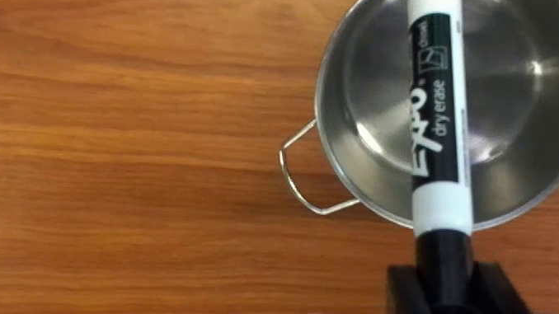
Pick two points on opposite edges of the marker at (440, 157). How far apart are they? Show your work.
Real span ≈ 1.7 cm
Endpoints: (411, 159), (468, 156)
Span in pixels = sqrt((468 - 411)^2 + (159 - 156)^2) = 57 px
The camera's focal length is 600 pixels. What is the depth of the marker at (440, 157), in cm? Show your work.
Distance = focal length * real span / span in pixels = 600 * 1.7 / 57 = 17.9 cm
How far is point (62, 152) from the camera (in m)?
0.296
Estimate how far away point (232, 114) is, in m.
0.282
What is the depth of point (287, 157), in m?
0.287
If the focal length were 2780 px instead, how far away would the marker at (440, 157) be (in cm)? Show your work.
Distance = focal length * real span / span in pixels = 2780 * 1.7 / 57 = 82.9 cm
